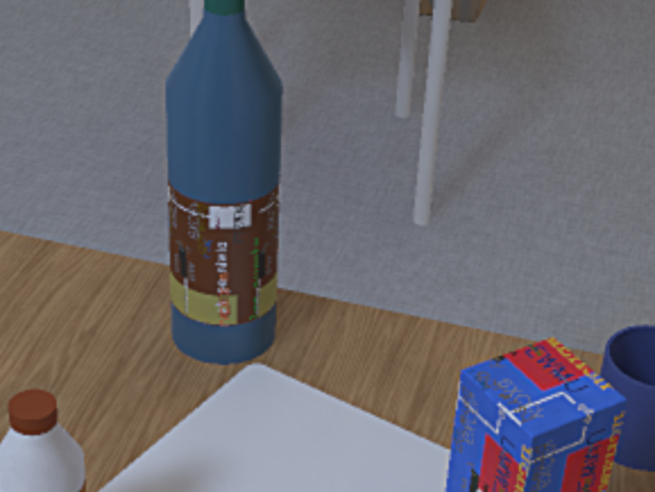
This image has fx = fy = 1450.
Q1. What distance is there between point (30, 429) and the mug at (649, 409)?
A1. roughly 46.0 cm

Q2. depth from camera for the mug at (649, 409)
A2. roughly 107.5 cm

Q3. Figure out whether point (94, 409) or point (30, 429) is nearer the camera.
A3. point (30, 429)

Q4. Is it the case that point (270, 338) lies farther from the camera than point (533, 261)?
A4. no

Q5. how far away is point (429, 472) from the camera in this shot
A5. roughly 109.2 cm

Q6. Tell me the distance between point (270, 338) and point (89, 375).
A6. roughly 15.3 cm

